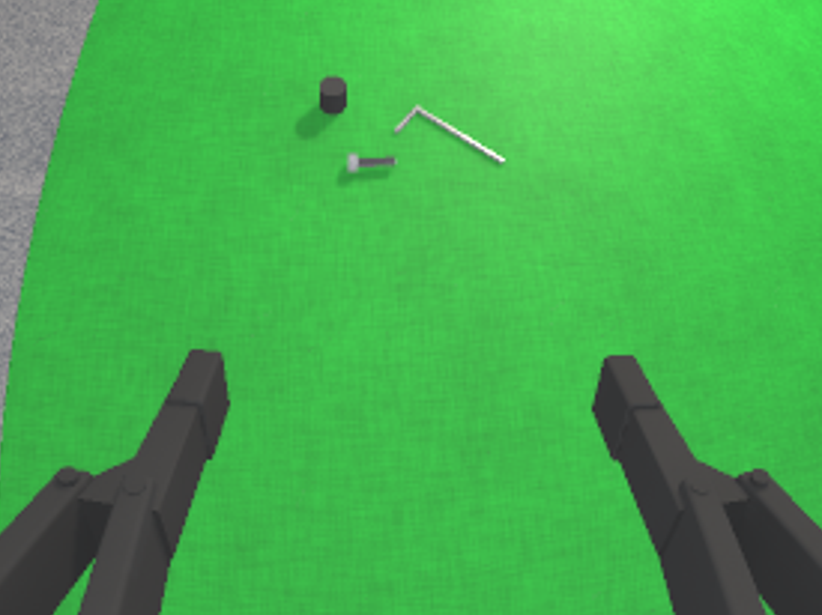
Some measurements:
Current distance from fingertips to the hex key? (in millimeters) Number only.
286
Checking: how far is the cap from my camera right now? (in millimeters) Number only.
407
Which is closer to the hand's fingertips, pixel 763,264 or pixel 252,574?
pixel 252,574
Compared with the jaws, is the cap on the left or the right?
left
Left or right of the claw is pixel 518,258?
right
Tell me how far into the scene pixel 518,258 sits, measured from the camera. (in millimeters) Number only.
382
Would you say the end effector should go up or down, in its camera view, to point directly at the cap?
up
